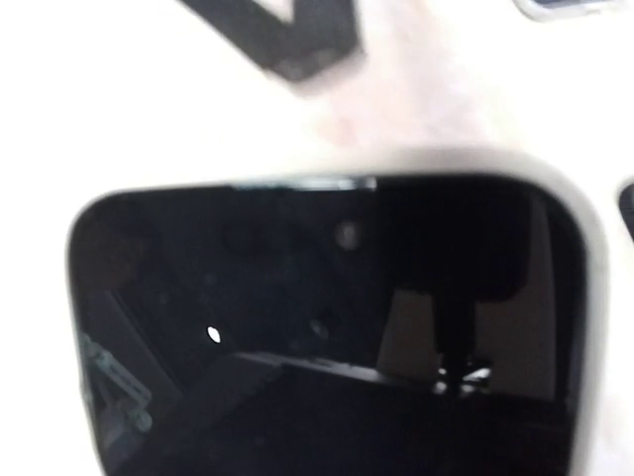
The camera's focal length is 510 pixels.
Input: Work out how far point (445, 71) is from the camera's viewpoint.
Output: 9.6 in
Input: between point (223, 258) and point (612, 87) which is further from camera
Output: point (612, 87)
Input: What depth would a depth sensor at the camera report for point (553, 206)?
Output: 9.4 in
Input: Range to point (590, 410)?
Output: 8.6 in
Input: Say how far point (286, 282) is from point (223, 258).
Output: 1.1 in
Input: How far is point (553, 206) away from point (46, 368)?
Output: 9.5 in
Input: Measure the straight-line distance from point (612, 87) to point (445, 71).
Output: 4.5 in
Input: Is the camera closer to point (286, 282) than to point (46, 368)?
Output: no
